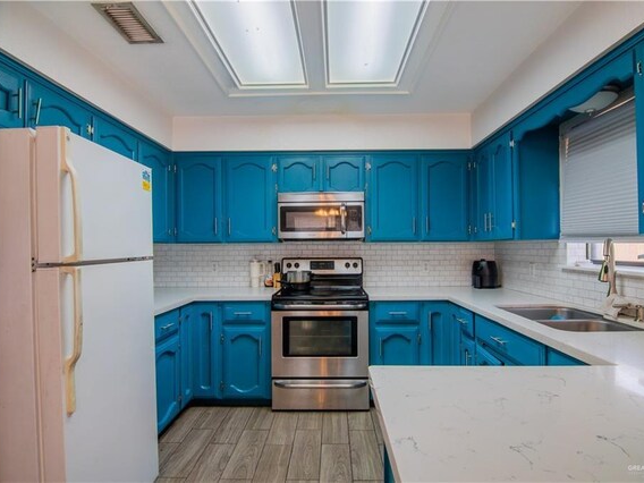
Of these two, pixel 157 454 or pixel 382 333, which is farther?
pixel 382 333

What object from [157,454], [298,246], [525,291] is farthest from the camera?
[298,246]

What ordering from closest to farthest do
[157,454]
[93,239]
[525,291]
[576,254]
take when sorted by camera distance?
1. [93,239]
2. [157,454]
3. [576,254]
4. [525,291]

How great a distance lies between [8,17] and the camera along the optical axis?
5.09 ft

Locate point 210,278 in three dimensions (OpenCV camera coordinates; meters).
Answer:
(-1.09, 0.36, 3.36)

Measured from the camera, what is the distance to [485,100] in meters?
2.72

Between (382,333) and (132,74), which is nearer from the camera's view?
(132,74)

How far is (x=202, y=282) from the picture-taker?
3356 mm

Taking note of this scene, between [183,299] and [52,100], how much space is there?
4.84ft

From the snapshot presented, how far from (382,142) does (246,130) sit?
124cm

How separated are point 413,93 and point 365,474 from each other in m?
2.61

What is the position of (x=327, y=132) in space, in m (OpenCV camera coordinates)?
(0.05, -0.99, 3.07)

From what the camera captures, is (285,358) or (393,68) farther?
(285,358)

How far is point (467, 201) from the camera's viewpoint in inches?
120

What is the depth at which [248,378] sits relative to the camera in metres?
2.78

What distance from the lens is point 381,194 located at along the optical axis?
3.06 meters

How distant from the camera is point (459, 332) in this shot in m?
2.54

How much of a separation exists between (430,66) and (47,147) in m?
2.12

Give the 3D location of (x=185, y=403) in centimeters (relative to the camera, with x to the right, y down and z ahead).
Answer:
(-107, 126, 267)

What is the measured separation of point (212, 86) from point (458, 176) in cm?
219

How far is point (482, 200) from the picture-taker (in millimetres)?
2873

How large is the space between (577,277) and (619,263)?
246mm

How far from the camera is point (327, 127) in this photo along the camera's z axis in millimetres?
3068
